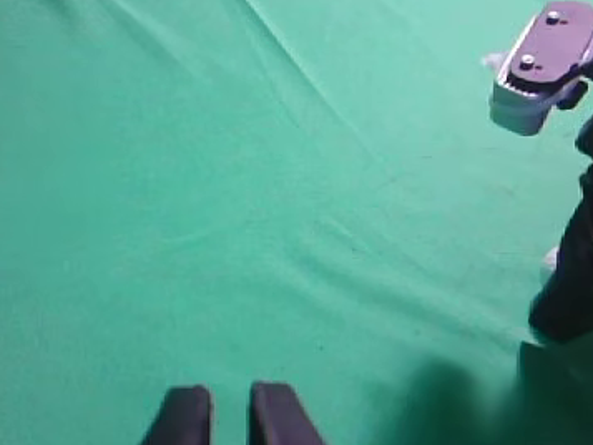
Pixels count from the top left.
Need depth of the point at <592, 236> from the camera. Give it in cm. Approximately 39.0 cm.
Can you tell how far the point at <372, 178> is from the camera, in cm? Approximately 52.0 cm.
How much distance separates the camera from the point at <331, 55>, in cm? Approximately 60.2 cm.
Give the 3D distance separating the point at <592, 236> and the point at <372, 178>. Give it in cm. Approximately 16.0 cm.
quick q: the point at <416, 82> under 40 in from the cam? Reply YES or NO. YES.
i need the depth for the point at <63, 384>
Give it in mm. Approximately 399 mm.
